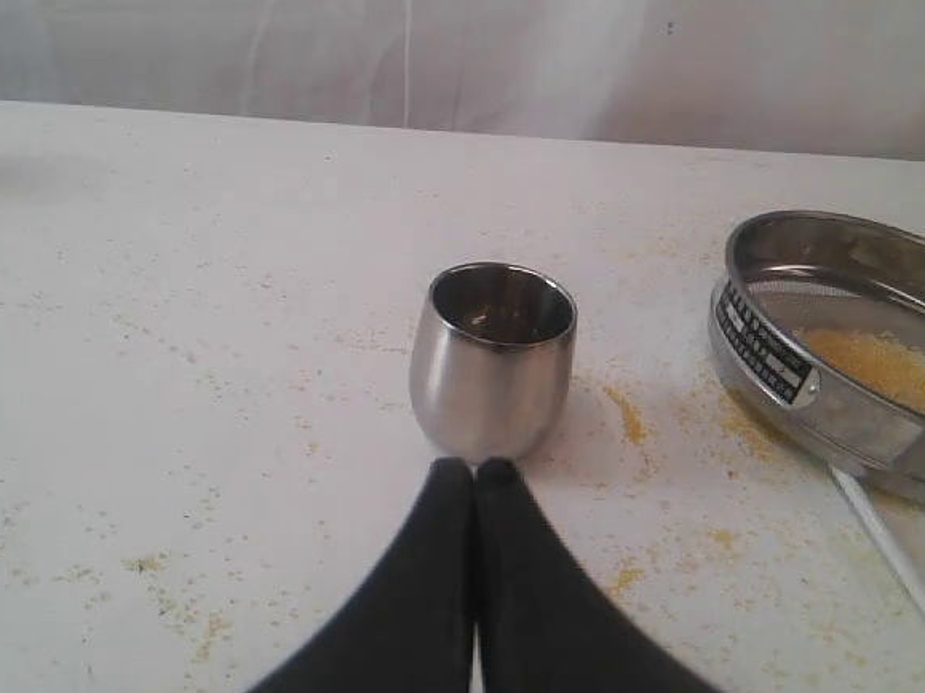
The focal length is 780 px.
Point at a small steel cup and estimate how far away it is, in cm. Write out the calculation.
Location: (470, 406)
Edges: (412, 352), (569, 374)
Apparent size = √((569 − 412)² + (374 − 352)²) = 159 px
Actual size ≈ 6.8 cm
Depth = focal length × actual size / apparent size = 780 × 6.8 / 159 = 33.4 cm
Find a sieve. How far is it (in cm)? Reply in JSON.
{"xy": [807, 270], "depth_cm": 50.7}
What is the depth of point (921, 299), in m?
0.503
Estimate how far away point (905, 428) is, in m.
0.344
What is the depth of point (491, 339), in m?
0.376
